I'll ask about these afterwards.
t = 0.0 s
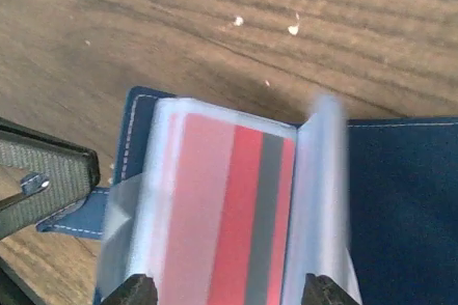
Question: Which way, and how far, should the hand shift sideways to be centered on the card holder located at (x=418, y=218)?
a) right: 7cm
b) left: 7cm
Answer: a) right: 7cm

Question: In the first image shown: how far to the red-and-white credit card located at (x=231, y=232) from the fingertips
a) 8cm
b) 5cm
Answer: b) 5cm

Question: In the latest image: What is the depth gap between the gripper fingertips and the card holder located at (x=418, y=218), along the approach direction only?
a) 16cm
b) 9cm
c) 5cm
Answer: c) 5cm

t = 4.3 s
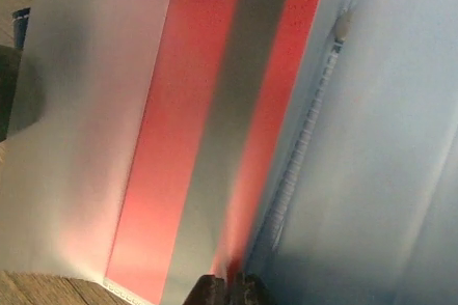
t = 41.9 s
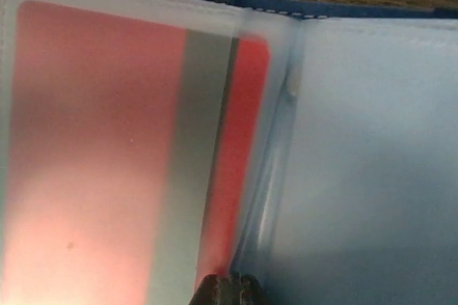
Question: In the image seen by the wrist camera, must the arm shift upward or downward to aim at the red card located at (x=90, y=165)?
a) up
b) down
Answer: a) up

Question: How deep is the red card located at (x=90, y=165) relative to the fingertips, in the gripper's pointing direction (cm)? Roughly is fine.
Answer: 1cm

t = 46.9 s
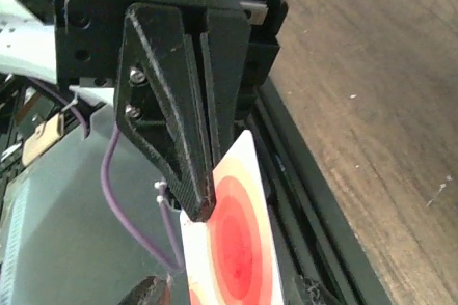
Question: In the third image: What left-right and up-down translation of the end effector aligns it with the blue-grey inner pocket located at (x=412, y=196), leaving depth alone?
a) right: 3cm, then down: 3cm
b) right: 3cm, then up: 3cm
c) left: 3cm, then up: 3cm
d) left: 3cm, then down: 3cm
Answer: b) right: 3cm, then up: 3cm

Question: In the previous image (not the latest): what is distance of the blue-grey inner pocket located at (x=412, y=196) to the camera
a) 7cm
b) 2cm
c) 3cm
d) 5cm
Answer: a) 7cm

